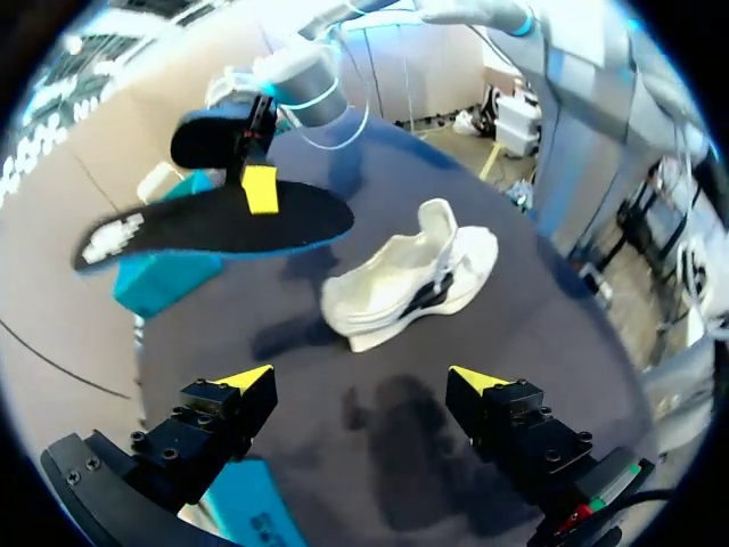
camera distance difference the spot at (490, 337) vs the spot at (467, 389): 23.3 centimeters
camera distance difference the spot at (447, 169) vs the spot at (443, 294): 21.7 centimeters
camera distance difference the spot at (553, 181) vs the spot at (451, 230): 29.7 centimeters
